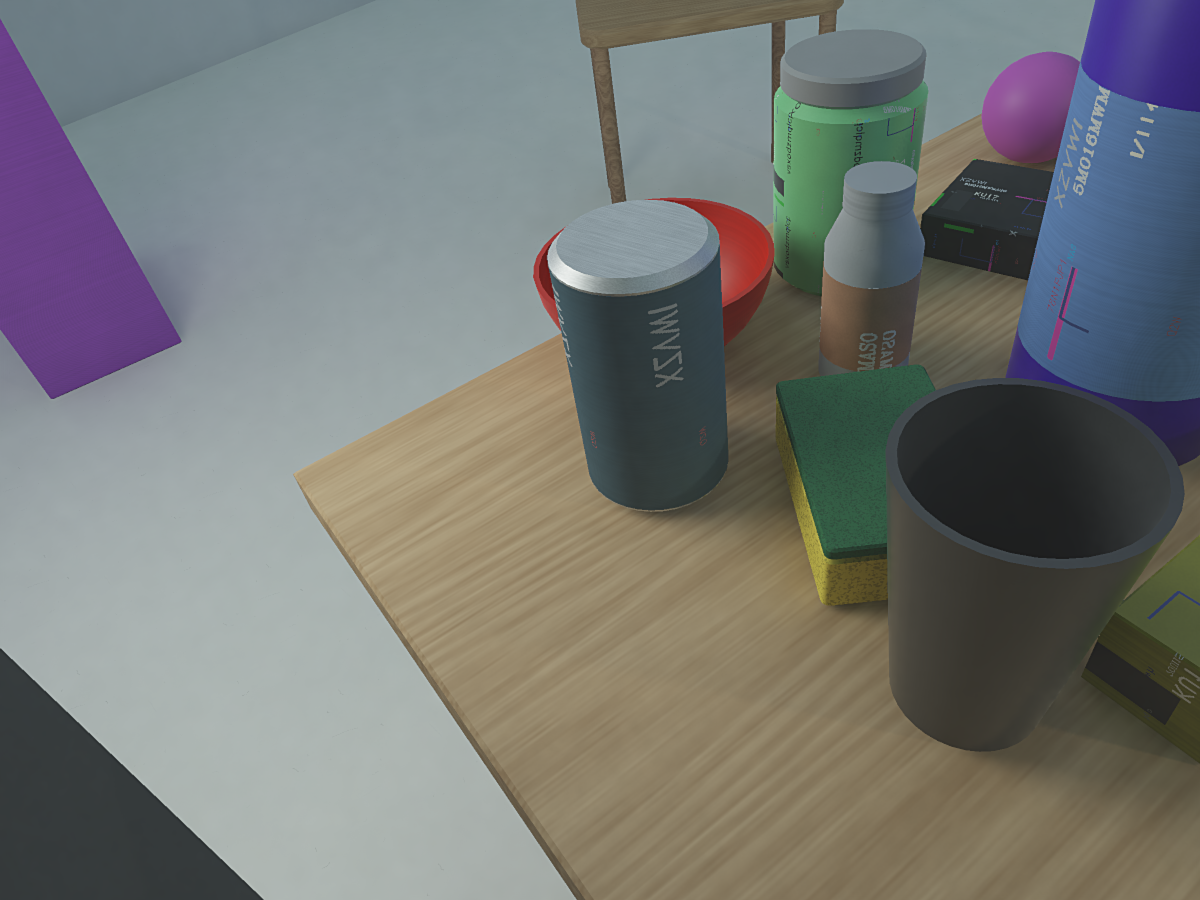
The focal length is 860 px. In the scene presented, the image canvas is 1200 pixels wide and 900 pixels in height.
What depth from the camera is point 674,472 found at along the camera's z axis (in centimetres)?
36.7

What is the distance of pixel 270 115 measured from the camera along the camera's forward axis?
2.660 meters

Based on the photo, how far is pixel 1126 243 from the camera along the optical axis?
1.013 feet

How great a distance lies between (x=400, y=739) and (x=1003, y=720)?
0.877 m

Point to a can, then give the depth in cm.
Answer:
(645, 350), 32.3 cm

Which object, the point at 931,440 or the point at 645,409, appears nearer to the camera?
the point at 931,440

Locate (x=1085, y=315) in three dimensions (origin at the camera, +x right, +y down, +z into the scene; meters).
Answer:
(0.189, -0.052, 0.336)

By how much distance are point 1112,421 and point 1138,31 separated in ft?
0.429

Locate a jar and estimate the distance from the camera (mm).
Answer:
(836,131), 421 mm

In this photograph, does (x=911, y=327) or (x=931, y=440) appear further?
(x=911, y=327)

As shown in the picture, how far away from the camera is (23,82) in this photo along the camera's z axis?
1387 millimetres

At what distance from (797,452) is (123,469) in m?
1.431

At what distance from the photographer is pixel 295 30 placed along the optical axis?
10.800 feet

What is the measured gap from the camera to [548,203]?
198.5cm

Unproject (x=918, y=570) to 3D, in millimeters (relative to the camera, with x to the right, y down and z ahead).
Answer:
(88, 33, 239)

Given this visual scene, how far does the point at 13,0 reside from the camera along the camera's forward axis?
2621 mm

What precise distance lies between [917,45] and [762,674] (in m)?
0.317

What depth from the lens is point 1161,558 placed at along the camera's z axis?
13.20 inches
